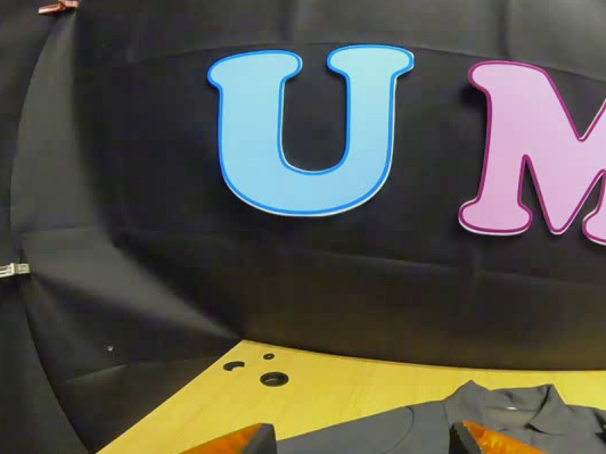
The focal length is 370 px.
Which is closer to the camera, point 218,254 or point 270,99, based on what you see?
point 270,99

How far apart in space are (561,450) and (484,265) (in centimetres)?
36.5

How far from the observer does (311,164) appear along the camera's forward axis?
576 mm

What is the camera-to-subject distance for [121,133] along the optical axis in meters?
0.681

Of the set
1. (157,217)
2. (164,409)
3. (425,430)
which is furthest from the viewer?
(157,217)

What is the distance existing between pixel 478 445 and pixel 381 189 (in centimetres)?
48.0

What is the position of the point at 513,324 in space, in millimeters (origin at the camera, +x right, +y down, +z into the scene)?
(373, 194, 550)

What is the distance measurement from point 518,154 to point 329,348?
0.545 meters

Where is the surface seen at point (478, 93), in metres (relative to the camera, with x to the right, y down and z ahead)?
(0.250, -0.236, 0.468)

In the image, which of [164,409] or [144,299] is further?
[144,299]

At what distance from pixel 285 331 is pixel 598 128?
2.360 feet

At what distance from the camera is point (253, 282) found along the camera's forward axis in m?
0.694

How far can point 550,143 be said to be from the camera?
442 millimetres

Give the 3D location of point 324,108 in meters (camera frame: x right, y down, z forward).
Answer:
(0.027, -0.212, 0.548)

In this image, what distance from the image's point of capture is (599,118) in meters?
0.402

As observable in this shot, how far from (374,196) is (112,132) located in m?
0.569

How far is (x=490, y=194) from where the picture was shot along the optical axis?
19.57 inches

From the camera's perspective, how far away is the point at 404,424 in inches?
17.64

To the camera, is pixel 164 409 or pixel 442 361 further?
pixel 442 361

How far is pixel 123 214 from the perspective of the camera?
73.2 cm

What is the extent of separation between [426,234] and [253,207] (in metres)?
0.297

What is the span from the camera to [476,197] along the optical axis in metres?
0.508

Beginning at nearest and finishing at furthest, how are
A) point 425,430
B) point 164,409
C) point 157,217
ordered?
1. point 425,430
2. point 164,409
3. point 157,217
